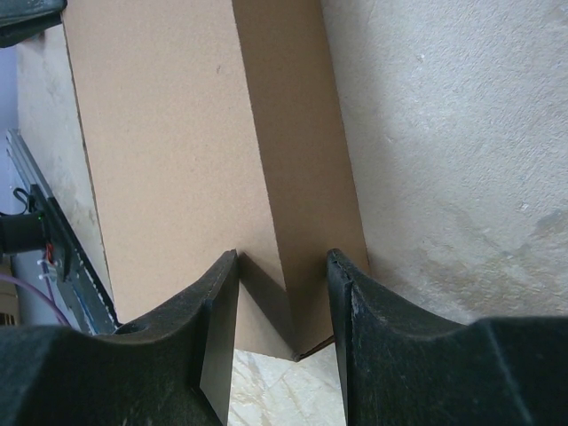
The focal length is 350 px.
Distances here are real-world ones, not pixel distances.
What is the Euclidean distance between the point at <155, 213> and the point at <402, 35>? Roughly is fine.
Looks like 149mm.
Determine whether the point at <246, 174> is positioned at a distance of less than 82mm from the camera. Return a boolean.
False
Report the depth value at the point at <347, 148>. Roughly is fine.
It's about 172mm away.
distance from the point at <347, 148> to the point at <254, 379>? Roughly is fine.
183mm or so.
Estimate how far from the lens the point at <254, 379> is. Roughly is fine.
256mm, roughly.
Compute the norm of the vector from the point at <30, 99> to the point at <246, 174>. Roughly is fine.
About 657mm, straight-line.
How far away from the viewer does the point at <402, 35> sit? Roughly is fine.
It's roughly 149mm from the lens.
